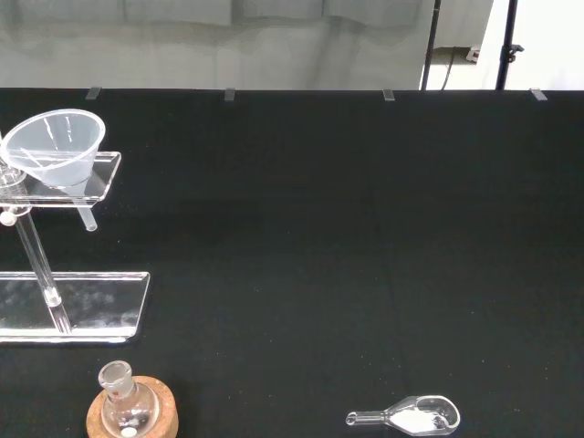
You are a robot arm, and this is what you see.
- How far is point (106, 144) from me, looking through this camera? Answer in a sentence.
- Its depth is about 35.4 inches.
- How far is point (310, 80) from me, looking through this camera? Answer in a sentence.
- Its depth is about 58.2 inches.
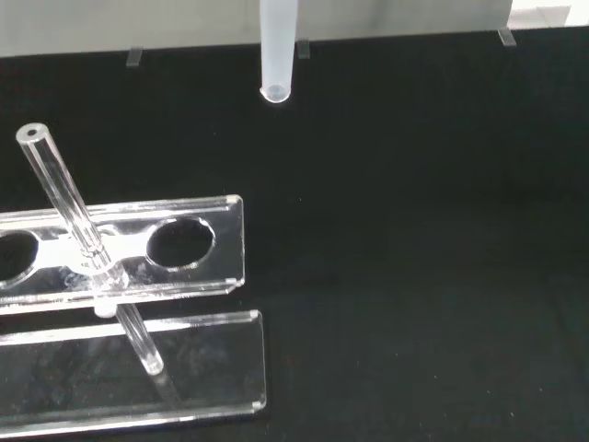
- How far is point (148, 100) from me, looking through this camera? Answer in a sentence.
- Its depth is about 30.0 inches.
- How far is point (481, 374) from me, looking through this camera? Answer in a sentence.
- Its depth is about 19.8 inches.
